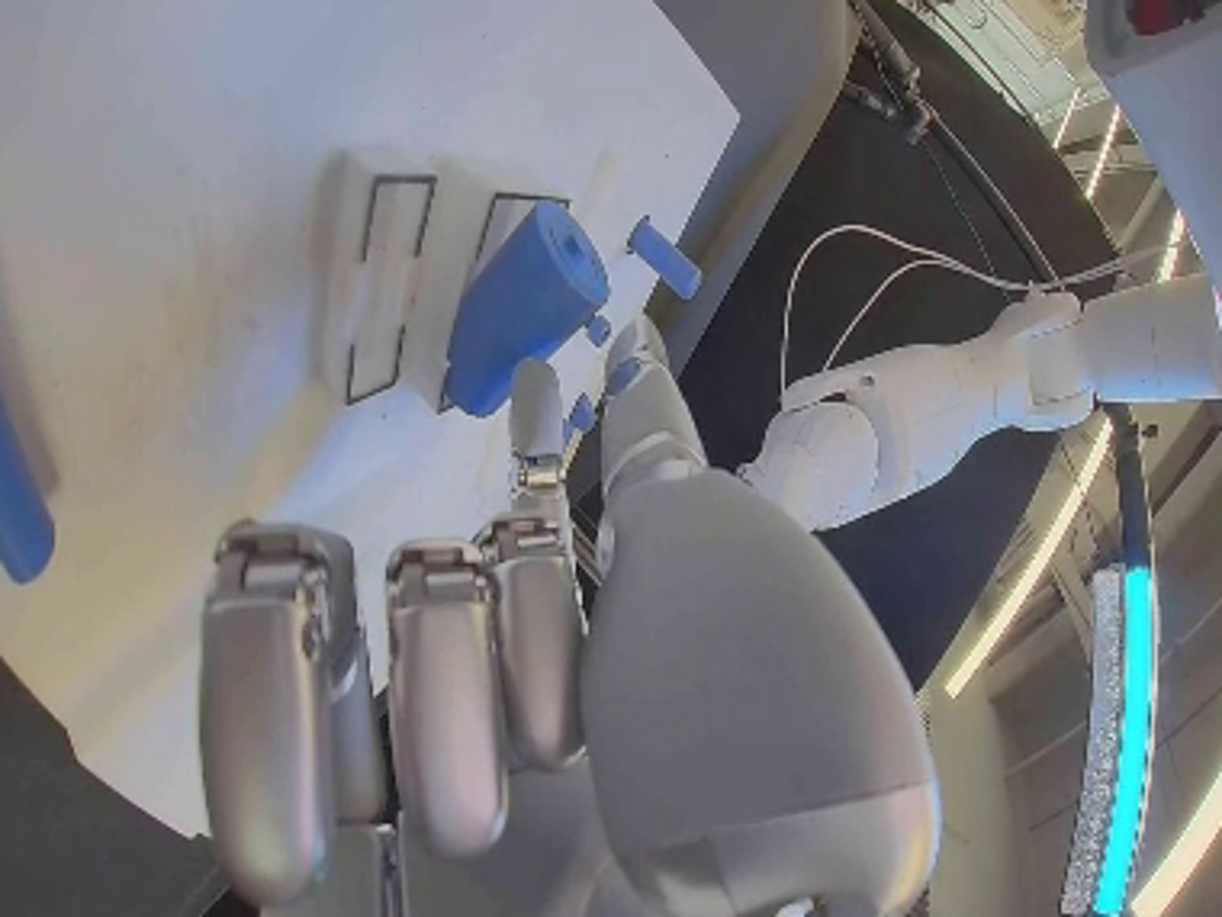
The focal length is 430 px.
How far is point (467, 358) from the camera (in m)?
0.136
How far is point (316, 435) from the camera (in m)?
0.121
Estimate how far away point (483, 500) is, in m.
0.284
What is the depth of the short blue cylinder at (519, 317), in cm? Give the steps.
Real size ≈ 3.0 cm
Endpoints: (479, 277), (554, 352)
Apparent size = √((554 − 479)² + (352 − 277)²) = 106 px
Distance from the camera = focal length × real size ÷ apparent size = 430 × 3.0 ÷ 106 = 12.2 cm
